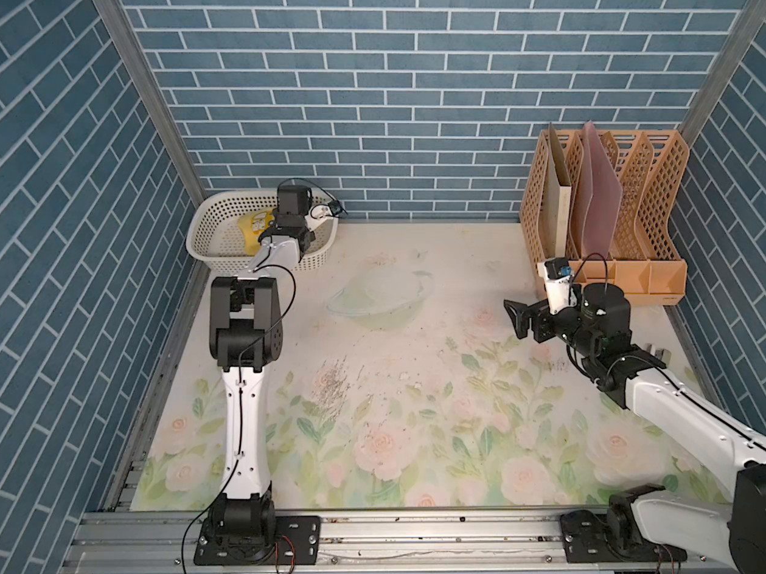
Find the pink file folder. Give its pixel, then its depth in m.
(597, 190), 0.937 m
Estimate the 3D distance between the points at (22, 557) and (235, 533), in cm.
31.1
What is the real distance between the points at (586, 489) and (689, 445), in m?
0.354
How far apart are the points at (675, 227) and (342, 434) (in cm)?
93.1
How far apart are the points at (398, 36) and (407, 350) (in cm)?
65.2
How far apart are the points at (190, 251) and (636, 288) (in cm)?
105.3
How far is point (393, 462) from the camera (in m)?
0.837
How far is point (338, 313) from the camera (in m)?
1.050
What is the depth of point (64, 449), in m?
0.729
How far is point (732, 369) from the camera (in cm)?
92.1
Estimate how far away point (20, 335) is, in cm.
64.5
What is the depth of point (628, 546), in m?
0.682
